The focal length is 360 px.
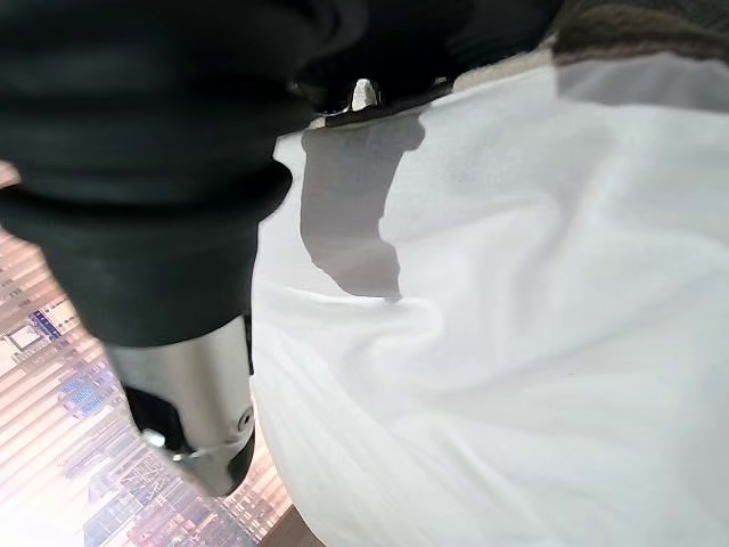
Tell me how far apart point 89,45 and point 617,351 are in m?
0.16

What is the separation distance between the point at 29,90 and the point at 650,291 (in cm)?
15.4

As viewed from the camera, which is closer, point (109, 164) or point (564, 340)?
point (109, 164)

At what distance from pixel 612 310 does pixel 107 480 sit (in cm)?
99.7

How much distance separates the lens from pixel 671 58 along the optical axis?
0.285 feet

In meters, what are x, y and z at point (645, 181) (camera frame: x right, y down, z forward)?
(0.084, -0.031, 0.101)

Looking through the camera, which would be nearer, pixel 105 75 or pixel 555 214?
pixel 105 75

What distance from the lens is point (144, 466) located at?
0.83 m

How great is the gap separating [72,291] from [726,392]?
0.18 m

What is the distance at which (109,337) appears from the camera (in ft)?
0.27

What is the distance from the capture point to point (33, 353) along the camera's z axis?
0.70 metres

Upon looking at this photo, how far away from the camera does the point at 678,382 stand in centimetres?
11.6

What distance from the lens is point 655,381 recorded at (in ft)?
0.39

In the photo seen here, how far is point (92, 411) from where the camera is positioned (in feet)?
2.51

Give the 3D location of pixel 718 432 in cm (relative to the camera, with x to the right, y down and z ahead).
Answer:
(11.9, 4.6, 11.4)

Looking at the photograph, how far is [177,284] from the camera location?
0.250ft

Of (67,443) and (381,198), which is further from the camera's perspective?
(67,443)

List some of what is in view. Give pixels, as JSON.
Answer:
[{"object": "duvet", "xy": [513, 285]}]
